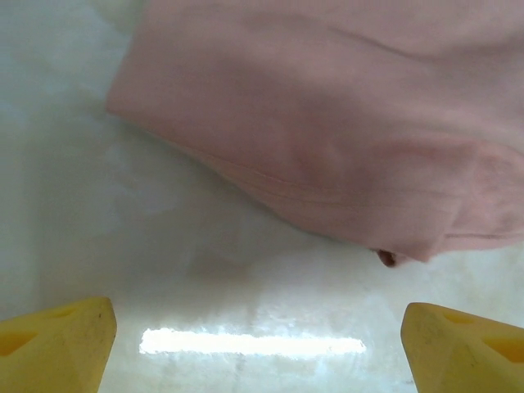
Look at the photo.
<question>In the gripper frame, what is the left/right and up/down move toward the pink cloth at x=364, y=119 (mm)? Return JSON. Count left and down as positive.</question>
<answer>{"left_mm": -37, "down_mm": -48}</answer>
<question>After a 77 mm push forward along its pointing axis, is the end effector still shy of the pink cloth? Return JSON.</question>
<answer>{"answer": false}</answer>
